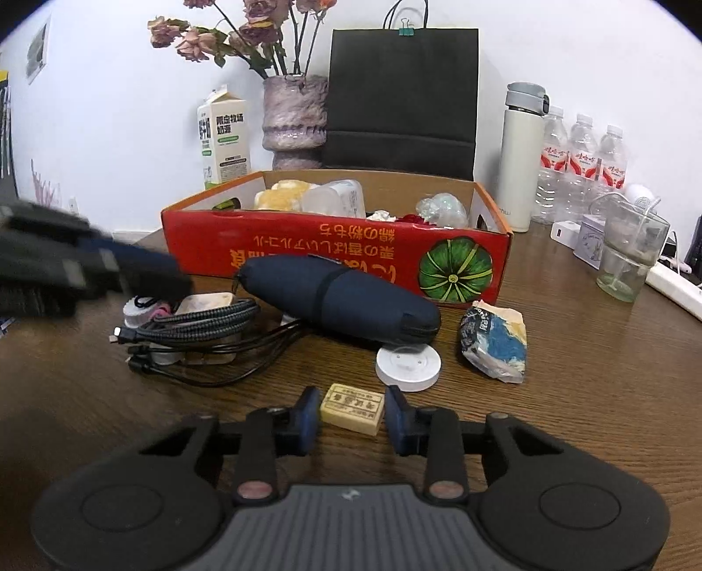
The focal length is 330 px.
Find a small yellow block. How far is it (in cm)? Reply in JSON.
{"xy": [354, 409], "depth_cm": 16.4}
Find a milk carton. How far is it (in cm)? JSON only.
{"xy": [223, 113], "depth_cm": 45.0}
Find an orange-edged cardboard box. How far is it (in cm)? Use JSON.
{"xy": [442, 264], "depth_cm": 24.3}
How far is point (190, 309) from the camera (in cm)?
19.7
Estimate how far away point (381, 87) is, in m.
0.434
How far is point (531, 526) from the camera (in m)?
0.042
